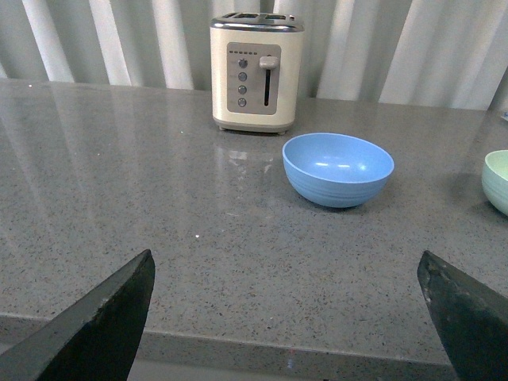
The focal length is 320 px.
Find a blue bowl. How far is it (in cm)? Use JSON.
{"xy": [339, 169], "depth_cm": 44.9}
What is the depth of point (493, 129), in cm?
65.8
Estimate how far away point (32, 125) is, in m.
0.582
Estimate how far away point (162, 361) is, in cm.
25.3
